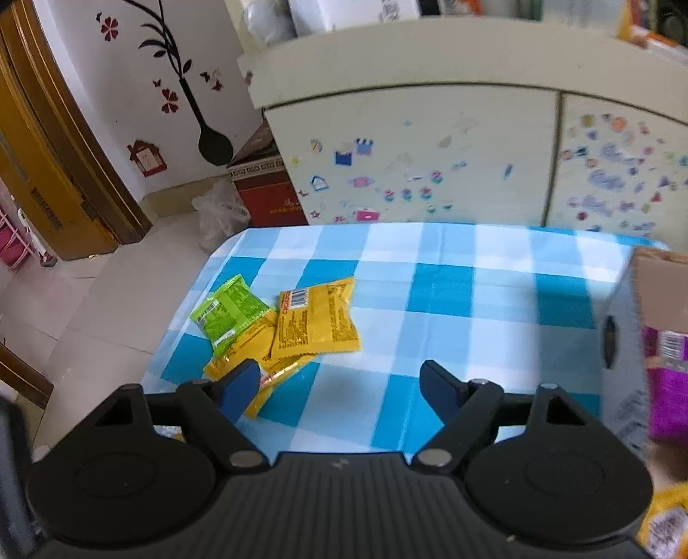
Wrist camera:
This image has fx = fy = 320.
(1) Along the viewing direction, how far away is the spot at pixel (526, 82)? Reply in plain English.
Solution: About 7.0 inches from the camera.
(2) Along the viewing direction, how far away is the spot at pixel (117, 377)? Reply in plain English.
Solution: About 26.4 inches from the camera.
(3) Along the viewing direction, how far away is the spot at pixel (462, 285)? Reply in plain English.
Solution: About 10.2 inches from the camera.
(4) Along the viewing direction, how far away is the spot at pixel (395, 449)? Reply in plain English.
Solution: About 7.4 inches from the camera.
